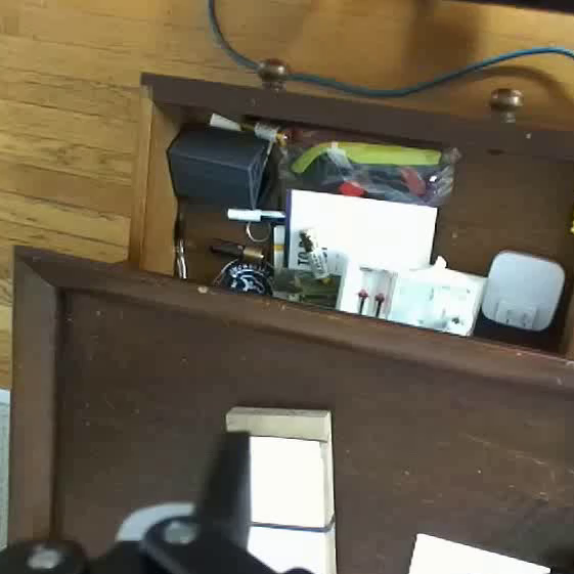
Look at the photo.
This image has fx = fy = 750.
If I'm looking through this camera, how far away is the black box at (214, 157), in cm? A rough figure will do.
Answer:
62 cm
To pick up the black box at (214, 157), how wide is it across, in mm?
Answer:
84 mm
